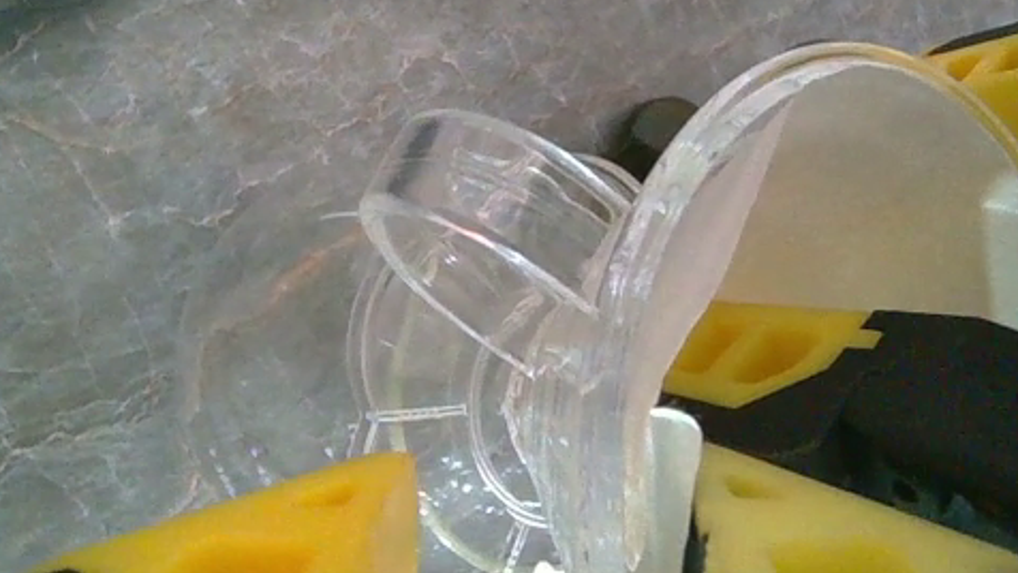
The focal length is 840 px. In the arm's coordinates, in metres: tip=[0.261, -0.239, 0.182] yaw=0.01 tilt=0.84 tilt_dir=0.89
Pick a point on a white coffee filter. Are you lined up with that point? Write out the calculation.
White coffee filter: pixel (880, 197)
Going straight down, the gripper lands at: (187, 389)
Offset right in the image ≈ 0.062 m
Offset up in the image ≈ 0.036 m
Image right, in the arm's axes = (cos(yaw), sin(yaw)) = (cos(0.01), sin(0.01)) = (1.000, 0.010)
Image up, in the arm's axes = (-sin(yaw), cos(yaw)) = (-0.010, 1.000)
Move = offset right * image right + offset up * image up = 0.062 * (1.000, 0.010) + 0.036 * (-0.010, 1.000) = (0.062, 0.037) m
New position = tip + move = (0.261, -0.239) + (0.062, 0.037) = (0.323, -0.202) m
Distance to move = sqrt(0.062^2 + 0.037^2) = 0.072 m
Lined up (within 0.02 m)? 0.072 >= 0.02, so no
